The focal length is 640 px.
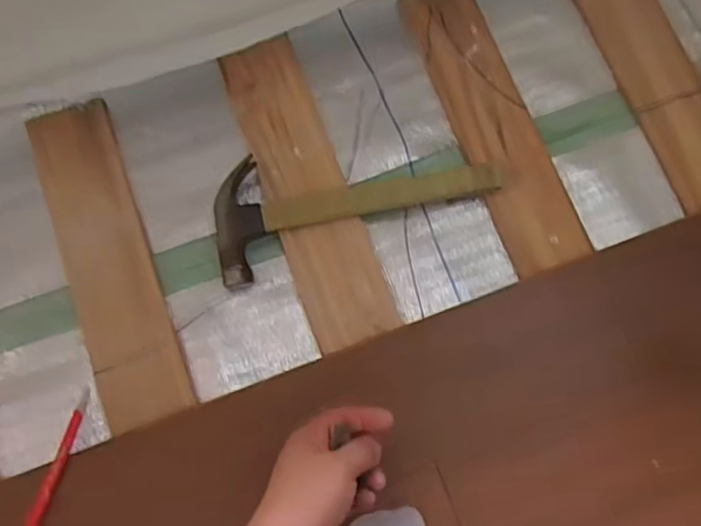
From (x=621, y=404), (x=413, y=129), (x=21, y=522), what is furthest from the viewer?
(x=413, y=129)

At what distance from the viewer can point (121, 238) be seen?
641 millimetres

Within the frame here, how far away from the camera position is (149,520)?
0.581m

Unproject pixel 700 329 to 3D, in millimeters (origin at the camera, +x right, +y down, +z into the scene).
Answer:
(338, 64, 616)

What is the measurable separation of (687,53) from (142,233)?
0.631 meters

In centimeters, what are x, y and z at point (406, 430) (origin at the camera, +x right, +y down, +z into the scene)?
(5.1, 15.2, 57.9)

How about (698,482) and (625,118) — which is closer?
(698,482)

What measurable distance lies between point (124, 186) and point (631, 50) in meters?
0.569

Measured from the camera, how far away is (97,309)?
62.1cm

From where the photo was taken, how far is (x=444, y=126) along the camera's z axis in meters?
0.685

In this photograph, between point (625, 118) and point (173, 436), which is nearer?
point (173, 436)

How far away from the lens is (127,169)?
663mm

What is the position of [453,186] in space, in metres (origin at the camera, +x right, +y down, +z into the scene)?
(0.104, -0.077, 0.642)

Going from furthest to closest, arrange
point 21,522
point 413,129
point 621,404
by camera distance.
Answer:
point 413,129, point 621,404, point 21,522

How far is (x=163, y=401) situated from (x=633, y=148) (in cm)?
54.5

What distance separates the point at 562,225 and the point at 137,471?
0.475 m

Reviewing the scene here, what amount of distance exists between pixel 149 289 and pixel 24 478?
19.8 cm

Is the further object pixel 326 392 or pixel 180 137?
pixel 180 137

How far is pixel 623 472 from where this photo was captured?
601 millimetres

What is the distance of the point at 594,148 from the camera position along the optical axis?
0.687 metres

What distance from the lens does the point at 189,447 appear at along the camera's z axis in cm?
59.4

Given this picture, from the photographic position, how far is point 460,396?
0.605 meters

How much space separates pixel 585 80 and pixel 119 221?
51.9 centimetres
